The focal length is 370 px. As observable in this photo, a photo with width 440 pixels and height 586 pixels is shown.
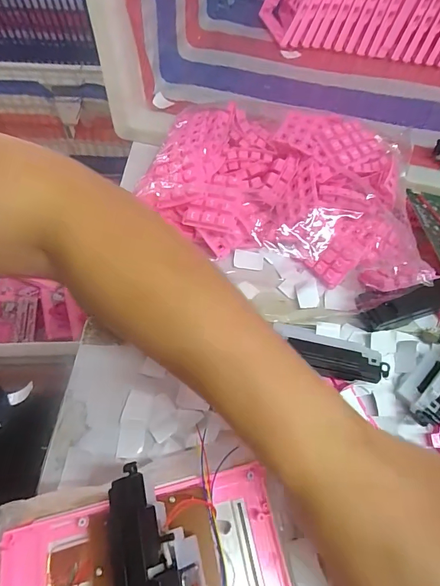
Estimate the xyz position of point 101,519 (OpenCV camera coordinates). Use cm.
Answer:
(-7.4, 14.3, 24.7)

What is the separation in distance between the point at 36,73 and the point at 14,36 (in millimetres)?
848

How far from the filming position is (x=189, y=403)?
320 millimetres

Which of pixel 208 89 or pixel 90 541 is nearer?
pixel 90 541

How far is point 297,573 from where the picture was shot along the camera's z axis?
0.267m

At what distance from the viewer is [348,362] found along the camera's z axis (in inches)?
12.05

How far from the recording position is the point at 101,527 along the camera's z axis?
0.246 metres

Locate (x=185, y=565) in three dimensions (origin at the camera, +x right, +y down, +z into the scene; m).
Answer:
(-0.019, 0.152, 0.219)

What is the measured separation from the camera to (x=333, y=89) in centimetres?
54.0

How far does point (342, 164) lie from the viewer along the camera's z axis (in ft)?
1.195

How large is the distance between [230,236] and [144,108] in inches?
9.57

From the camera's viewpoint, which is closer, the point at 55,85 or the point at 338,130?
the point at 338,130

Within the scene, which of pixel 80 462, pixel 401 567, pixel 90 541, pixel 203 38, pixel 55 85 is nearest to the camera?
pixel 401 567

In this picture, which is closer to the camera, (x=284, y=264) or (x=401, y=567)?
(x=401, y=567)

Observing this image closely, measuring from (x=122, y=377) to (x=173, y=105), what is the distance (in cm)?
35.4

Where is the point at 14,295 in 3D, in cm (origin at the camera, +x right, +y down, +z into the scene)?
(-51.9, 0.4, 96.7)

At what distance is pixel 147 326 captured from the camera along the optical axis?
21.9cm

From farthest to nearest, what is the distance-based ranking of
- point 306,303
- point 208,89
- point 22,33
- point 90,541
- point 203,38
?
point 22,33 > point 203,38 > point 208,89 > point 306,303 > point 90,541

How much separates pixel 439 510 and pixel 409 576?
1.21 inches

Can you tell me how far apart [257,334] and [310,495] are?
0.082 m

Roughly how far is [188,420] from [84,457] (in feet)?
0.271

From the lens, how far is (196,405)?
0.318 meters

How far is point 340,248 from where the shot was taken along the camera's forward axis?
348mm
